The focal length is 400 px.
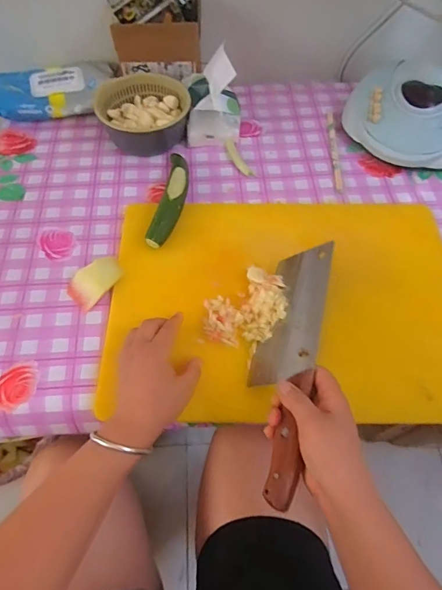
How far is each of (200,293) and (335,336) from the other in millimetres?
189

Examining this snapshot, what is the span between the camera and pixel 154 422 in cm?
41.8

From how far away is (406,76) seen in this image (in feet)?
2.359

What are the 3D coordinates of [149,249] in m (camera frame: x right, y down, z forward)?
(-0.104, -0.066, 0.585)

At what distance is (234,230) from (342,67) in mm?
495

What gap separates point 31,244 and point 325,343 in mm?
452

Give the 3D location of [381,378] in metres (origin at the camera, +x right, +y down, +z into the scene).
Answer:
(0.200, 0.104, 0.501)

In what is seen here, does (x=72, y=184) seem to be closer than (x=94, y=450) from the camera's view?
No

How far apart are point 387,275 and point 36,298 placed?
48.9 centimetres

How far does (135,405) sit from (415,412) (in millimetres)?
325

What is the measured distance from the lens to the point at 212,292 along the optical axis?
0.549m

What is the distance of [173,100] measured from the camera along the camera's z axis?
724mm

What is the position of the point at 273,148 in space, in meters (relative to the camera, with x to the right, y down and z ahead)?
(0.093, -0.263, 0.720)

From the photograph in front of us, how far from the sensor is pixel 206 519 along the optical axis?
1.763ft

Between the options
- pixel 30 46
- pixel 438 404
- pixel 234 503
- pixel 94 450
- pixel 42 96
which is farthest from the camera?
pixel 30 46

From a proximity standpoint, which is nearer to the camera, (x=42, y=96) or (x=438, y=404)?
(x=438, y=404)

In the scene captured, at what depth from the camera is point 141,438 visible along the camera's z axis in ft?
1.347

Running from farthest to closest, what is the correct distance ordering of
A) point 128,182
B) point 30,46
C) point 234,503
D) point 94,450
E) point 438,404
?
1. point 30,46
2. point 128,182
3. point 234,503
4. point 438,404
5. point 94,450

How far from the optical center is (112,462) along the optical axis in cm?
38.8

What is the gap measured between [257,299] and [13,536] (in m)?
0.354

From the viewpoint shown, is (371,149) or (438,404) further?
(371,149)

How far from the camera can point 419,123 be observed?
675 millimetres

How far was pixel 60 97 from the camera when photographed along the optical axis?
74.8 cm
